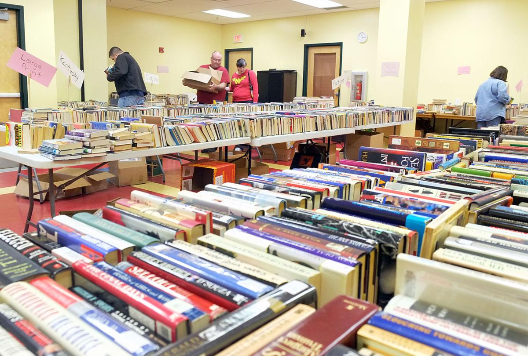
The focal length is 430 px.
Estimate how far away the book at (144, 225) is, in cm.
114.6
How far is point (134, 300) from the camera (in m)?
0.750
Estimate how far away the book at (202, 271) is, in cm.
88.0
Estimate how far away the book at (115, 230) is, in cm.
110.8
